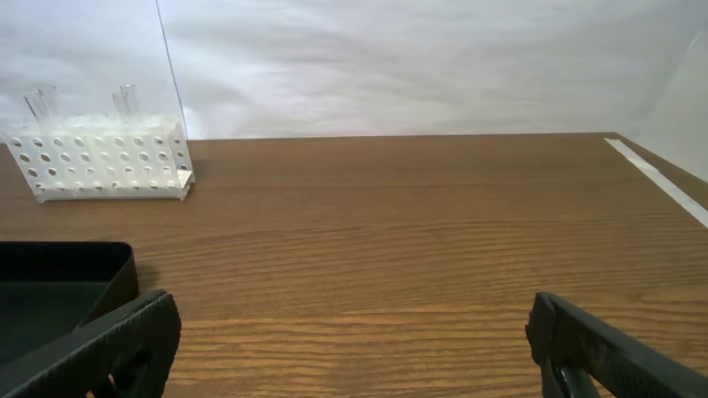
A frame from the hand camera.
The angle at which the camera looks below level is 33 deg.
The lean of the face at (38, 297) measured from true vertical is 89 deg.
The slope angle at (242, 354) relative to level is 0 deg.
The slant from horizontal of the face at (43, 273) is 75 deg.
